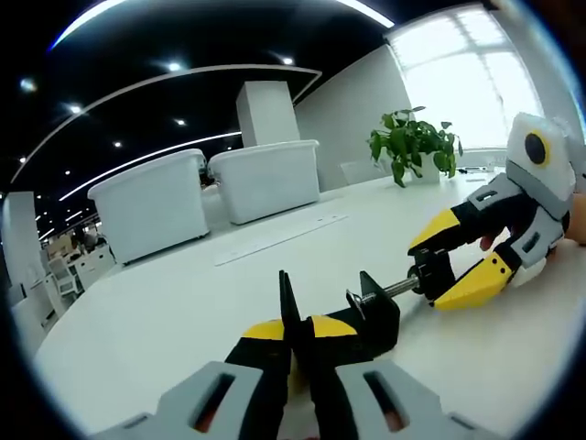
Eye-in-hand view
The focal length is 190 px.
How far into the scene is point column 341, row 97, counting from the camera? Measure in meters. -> 2.82 m.
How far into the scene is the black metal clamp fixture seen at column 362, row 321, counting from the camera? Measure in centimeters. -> 10 cm from the camera.
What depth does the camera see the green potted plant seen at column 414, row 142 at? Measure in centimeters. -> I'd estimate 56 cm.
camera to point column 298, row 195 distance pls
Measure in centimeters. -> Roughly 69 cm.
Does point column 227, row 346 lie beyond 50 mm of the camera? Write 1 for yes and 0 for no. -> 1
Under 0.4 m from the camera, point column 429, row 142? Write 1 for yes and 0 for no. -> 0
